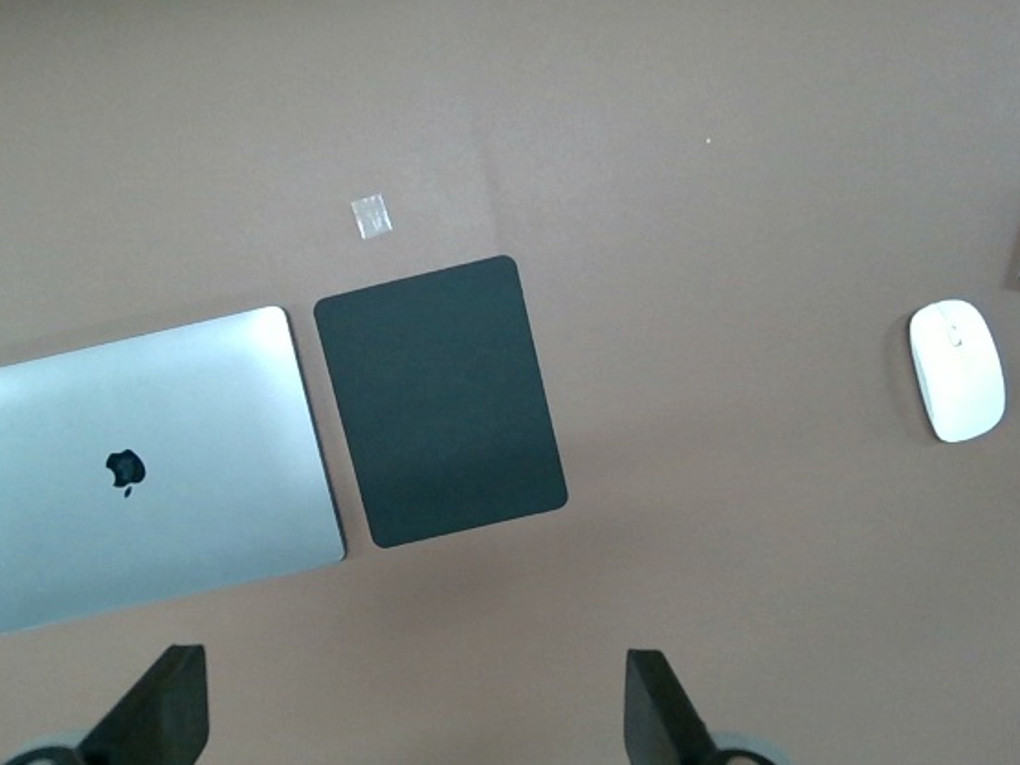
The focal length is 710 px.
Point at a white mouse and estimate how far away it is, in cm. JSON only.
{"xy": [956, 360], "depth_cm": 55.0}
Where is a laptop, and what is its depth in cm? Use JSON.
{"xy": [140, 470], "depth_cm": 56.7}
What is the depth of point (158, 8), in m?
0.536
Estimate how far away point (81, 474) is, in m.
0.568
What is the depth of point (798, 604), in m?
0.590
